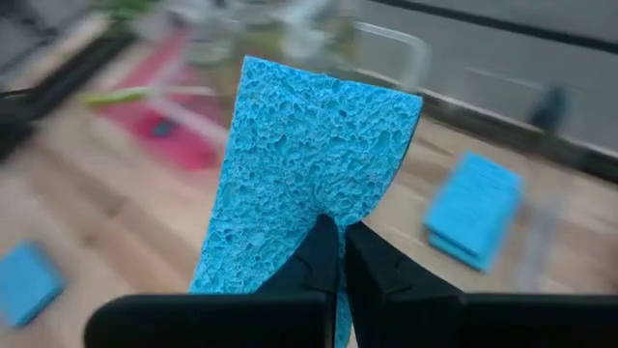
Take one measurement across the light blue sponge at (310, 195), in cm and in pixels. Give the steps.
Real size ≈ 5.5 cm
Endpoints: (220, 174), (371, 210)
Apparent size = √((371 - 220)² + (210 - 174)²) = 155 px
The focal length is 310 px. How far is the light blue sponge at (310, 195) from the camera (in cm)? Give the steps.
Distance = focal length · real size / apparent size = 310 · 5.5 / 155 = 11.0 cm
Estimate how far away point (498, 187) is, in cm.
34.8
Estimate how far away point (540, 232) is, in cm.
35.1
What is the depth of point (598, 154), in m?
0.37
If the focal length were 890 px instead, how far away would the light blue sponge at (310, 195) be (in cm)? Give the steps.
Distance = focal length · real size / apparent size = 890 · 5.5 / 155 = 31.6 cm
